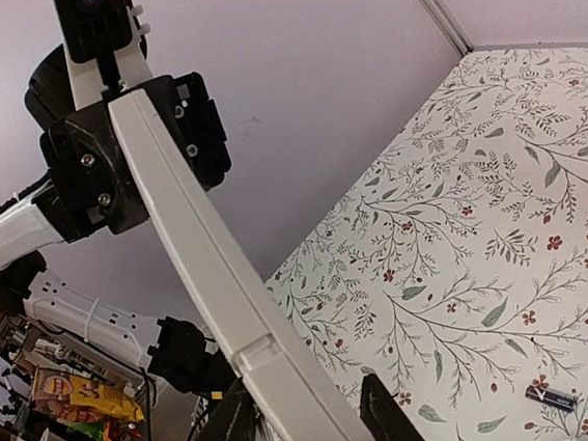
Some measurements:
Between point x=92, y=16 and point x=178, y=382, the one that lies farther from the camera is point x=178, y=382.
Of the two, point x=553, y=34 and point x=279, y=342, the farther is point x=553, y=34.
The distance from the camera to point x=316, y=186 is 67 cm.
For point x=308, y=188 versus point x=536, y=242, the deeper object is point x=308, y=188.
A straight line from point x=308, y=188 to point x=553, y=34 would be 54 cm long.
